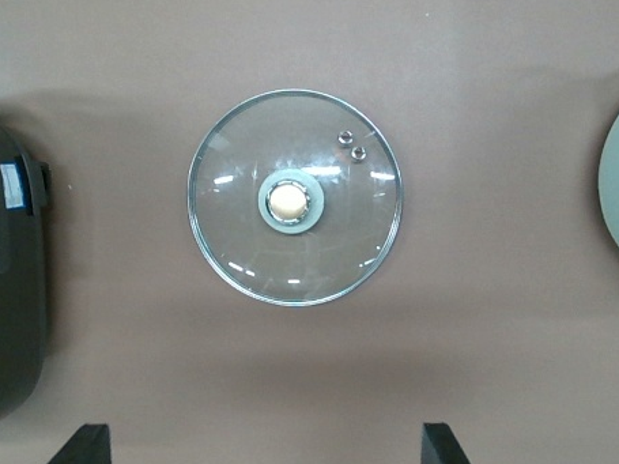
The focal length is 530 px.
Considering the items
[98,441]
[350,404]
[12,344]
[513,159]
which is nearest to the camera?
[98,441]

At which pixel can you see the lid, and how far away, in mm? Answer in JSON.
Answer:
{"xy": [268, 259], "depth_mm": 602}

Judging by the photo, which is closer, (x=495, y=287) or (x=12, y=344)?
(x=12, y=344)

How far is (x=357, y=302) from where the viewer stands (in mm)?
600

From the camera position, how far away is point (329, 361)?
0.610m

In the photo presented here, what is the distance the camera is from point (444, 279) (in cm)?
59.0

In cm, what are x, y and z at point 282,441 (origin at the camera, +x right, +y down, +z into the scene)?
(-3.3, 25.0, 62.5)

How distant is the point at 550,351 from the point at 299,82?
1.339 ft

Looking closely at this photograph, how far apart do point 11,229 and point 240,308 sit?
0.252 metres

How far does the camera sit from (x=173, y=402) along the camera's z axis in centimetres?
63.0

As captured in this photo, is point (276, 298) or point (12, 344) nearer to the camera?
point (12, 344)

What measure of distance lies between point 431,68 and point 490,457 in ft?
1.460

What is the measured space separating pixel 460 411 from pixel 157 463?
0.371 m

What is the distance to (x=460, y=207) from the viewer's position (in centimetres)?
58.0

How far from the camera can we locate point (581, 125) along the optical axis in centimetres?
56.0

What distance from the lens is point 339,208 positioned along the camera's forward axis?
23.22 inches

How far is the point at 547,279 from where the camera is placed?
1.906ft

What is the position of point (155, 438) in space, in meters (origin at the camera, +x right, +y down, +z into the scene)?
(-0.188, 0.253, 0.637)
